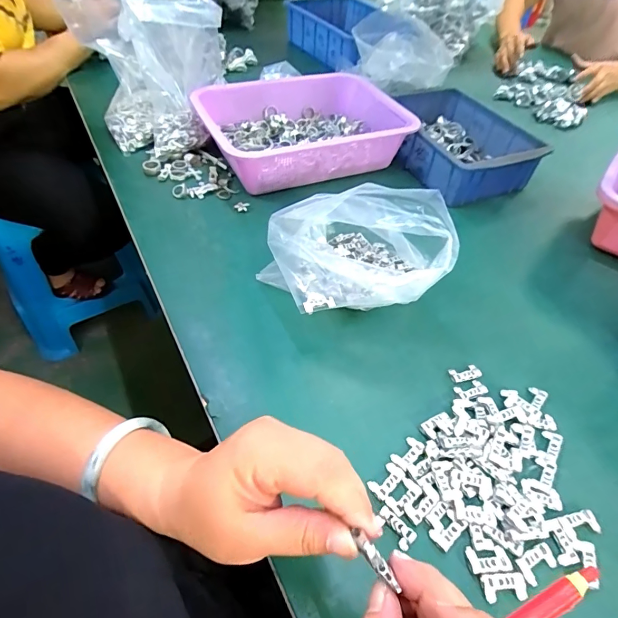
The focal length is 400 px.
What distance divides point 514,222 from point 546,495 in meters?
0.399

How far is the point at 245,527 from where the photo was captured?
194mm

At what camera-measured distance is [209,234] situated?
1.699 ft

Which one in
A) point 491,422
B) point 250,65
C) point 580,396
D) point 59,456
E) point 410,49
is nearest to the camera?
point 59,456

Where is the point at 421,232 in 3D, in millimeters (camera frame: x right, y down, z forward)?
(111, -76, 398)

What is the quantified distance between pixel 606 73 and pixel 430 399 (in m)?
0.915

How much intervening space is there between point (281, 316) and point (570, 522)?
30.5cm

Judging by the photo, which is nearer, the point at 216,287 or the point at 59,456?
the point at 59,456

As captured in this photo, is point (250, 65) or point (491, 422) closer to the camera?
point (491, 422)

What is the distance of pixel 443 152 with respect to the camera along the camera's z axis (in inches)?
22.82

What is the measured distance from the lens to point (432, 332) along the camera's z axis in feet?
1.421

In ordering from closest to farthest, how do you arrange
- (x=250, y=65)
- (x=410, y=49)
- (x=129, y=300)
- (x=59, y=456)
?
(x=59, y=456), (x=410, y=49), (x=250, y=65), (x=129, y=300)

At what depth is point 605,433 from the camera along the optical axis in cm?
37.4

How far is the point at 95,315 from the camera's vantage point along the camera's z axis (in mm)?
1162

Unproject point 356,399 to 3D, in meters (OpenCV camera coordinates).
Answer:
(0.045, 0.086, 0.380)

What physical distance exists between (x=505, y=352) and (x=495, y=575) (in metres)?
0.212

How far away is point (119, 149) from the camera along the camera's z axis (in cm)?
61.7

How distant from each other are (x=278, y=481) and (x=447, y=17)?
114.6cm

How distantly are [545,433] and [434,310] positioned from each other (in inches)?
6.23

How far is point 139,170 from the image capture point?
59.5 centimetres

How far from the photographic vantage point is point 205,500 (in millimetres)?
201

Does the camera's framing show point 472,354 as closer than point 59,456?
No

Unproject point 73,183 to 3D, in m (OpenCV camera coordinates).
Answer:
(-0.468, -0.249, 0.796)
